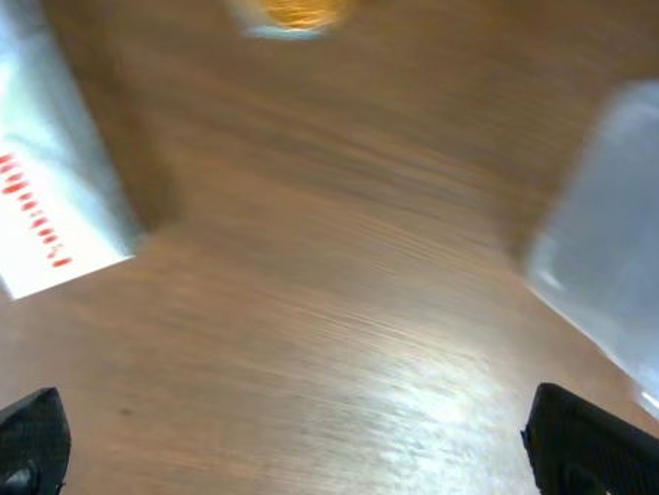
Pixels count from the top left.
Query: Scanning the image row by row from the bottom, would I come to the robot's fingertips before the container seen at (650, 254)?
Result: yes
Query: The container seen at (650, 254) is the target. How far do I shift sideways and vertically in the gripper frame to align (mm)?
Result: 193 millimetres to the right and 48 millimetres down
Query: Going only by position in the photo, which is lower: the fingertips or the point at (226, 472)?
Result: the point at (226, 472)
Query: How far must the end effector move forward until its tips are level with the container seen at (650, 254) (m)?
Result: 0.161 metres
